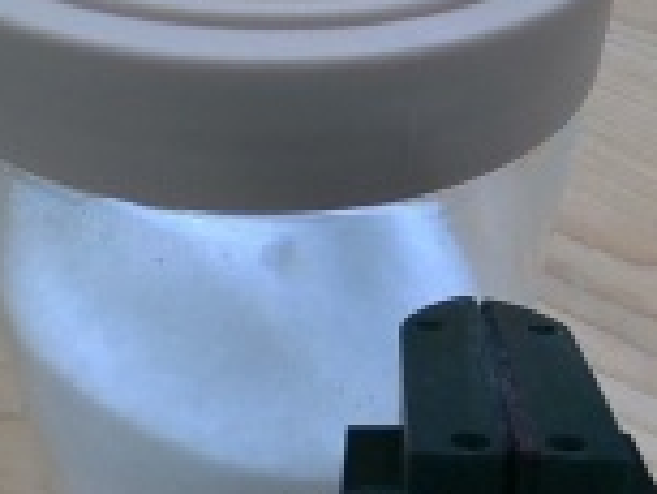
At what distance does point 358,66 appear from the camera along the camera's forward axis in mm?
78

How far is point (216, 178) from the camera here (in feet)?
0.275

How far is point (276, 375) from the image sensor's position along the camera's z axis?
110mm

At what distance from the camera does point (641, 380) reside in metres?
0.173

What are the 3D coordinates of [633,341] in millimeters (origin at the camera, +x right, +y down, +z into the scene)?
(61, 19, 181)

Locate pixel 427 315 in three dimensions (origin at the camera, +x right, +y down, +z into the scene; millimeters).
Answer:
(12, 8, 108)

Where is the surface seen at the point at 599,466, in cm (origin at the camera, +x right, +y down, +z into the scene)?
(2.3, 1.9, 7.6)

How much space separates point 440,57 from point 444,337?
0.033 m

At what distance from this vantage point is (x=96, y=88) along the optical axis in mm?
80

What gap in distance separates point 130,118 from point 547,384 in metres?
0.046

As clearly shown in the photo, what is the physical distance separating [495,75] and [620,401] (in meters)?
0.103

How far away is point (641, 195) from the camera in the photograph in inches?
8.59

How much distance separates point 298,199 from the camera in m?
0.085

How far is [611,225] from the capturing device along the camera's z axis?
209 mm

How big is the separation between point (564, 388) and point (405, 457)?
0.063 feet

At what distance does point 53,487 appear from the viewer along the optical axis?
15.1 cm

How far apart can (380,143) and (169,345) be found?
0.040 m
